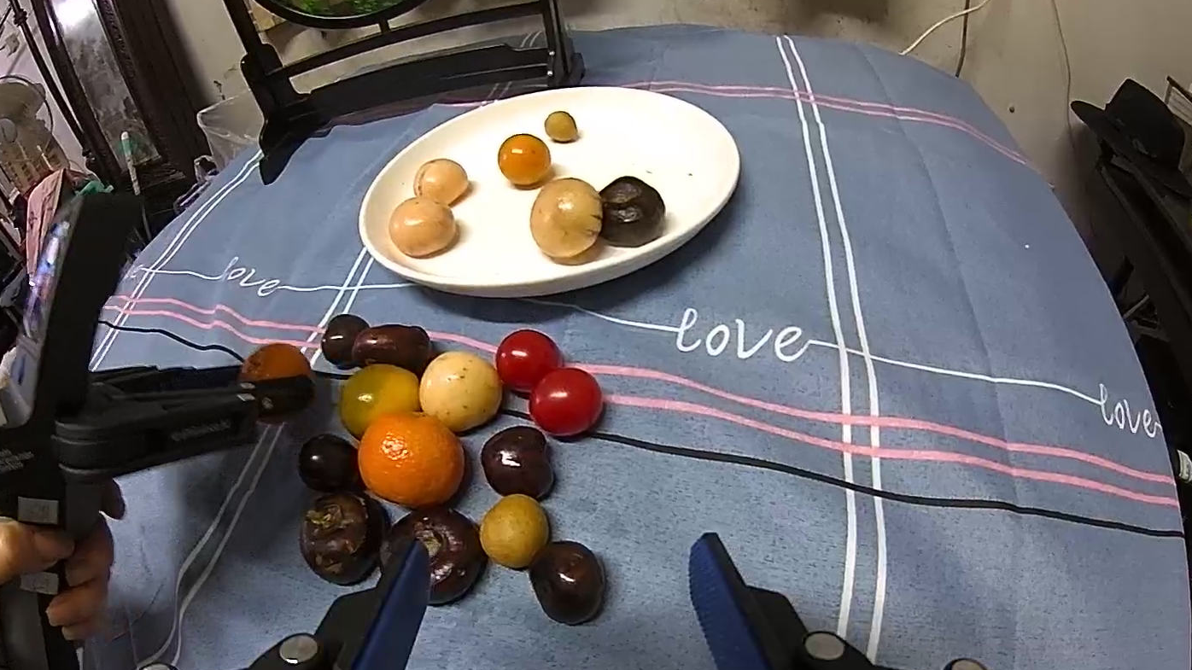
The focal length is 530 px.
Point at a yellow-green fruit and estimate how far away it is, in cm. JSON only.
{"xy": [515, 530], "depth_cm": 19.5}
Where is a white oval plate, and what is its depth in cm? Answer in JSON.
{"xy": [638, 133], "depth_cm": 36.1}
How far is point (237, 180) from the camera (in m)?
0.49
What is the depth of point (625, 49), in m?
0.48
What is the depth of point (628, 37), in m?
0.50
